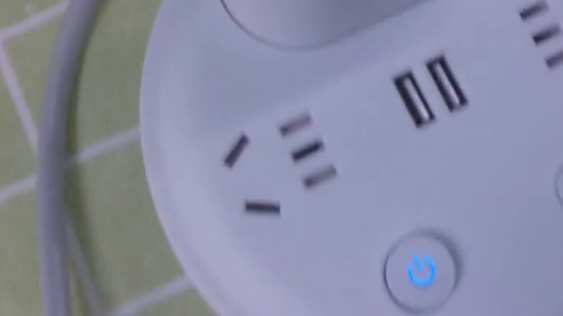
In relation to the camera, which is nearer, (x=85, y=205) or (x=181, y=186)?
(x=181, y=186)

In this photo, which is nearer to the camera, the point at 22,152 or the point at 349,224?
the point at 349,224

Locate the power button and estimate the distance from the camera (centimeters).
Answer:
(420, 270), 15.9 centimeters

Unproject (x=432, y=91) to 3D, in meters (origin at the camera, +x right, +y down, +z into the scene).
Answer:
(0.034, -0.015, 0.166)

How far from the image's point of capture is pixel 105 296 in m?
0.191

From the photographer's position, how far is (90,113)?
19.8 centimetres

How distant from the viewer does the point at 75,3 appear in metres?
0.200

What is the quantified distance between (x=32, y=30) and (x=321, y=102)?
8.4 cm

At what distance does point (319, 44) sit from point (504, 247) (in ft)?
0.197

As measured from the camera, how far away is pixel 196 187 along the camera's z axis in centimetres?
16.6

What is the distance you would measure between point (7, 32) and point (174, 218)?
0.245ft

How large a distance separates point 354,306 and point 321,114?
0.042 meters

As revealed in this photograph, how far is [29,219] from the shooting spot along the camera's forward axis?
0.642 ft

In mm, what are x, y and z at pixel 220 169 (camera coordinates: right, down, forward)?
(-13, 2, 166)

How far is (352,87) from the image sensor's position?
167 millimetres

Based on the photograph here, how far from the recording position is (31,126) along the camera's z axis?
0.654 feet

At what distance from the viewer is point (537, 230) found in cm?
16.0
